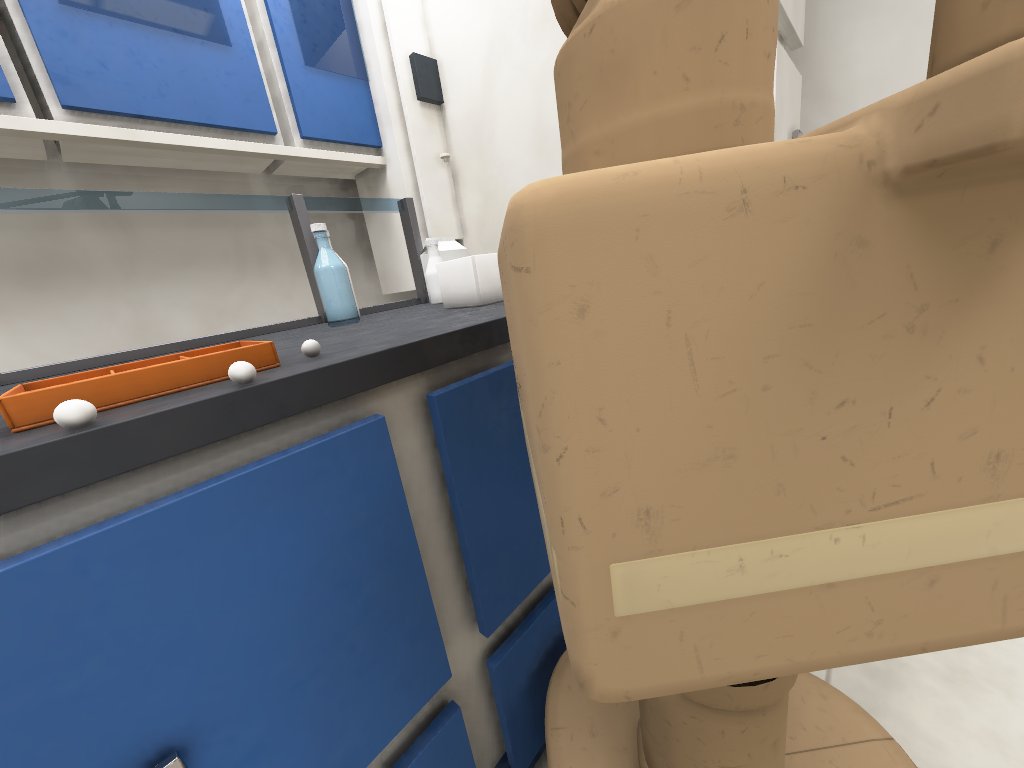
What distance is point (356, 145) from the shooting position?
80.11 inches

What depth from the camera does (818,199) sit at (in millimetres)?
150

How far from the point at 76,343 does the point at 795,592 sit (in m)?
2.665

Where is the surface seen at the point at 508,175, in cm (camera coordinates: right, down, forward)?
(-1.8, -106.7, 198.1)

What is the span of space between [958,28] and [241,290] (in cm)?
271.1

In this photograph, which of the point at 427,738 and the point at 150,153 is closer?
the point at 427,738

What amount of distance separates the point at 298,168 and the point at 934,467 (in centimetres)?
263.0

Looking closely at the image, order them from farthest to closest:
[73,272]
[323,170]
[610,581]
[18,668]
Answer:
[323,170] → [73,272] → [18,668] → [610,581]

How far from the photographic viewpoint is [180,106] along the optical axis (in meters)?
1.504

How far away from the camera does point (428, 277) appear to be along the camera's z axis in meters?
1.243

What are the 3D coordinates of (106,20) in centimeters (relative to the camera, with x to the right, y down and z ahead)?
(-141.2, -126.6, 134.8)

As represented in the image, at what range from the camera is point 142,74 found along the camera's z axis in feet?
4.665

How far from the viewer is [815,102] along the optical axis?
169.4cm

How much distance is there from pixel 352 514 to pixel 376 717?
261 millimetres

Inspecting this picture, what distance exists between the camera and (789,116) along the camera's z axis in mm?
1426

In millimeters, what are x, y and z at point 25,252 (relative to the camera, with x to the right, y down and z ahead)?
(-2064, -558, 1642)

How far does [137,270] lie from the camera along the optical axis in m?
1.893

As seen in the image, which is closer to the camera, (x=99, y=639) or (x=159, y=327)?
(x=99, y=639)

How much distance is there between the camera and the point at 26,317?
1.657 metres

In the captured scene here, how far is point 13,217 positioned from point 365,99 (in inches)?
62.44

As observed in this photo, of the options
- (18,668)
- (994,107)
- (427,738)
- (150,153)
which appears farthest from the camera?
(150,153)

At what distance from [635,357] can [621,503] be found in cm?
7.0

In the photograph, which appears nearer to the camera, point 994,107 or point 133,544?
point 994,107
